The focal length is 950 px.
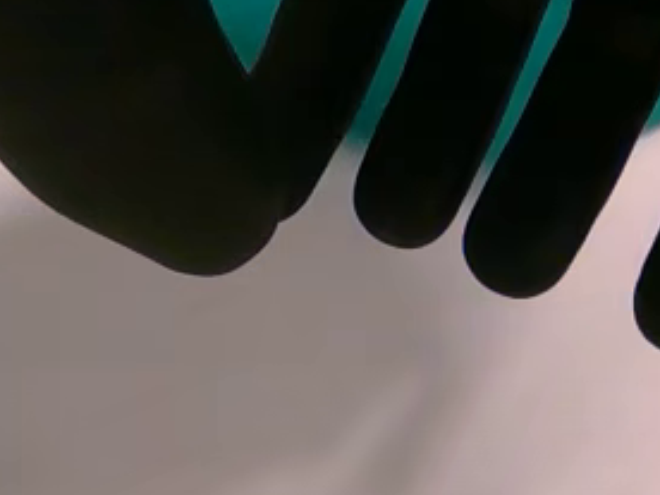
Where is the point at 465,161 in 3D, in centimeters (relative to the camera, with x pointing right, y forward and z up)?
(2.0, 14.1, 1.3)

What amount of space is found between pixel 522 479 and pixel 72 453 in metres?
0.12

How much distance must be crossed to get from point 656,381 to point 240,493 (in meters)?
0.14

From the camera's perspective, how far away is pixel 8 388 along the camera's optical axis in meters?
0.20

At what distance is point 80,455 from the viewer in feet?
0.66

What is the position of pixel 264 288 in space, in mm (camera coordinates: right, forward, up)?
(-15, 225, -10)

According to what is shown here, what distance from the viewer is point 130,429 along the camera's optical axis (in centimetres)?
20.5

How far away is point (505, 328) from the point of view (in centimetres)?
25.4

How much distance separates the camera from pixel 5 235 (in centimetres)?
20.3

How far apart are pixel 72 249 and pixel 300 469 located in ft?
0.23

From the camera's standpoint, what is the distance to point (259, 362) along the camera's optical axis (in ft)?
0.72

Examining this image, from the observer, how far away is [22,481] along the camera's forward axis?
19.5 centimetres

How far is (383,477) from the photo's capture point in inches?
9.01

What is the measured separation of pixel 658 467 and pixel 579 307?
0.182 feet

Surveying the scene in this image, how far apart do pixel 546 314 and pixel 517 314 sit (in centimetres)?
1.0

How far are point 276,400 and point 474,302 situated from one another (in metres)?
0.06

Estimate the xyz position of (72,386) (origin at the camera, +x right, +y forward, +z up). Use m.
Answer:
(-0.054, 0.202, -0.030)

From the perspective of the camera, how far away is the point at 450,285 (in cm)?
24.8
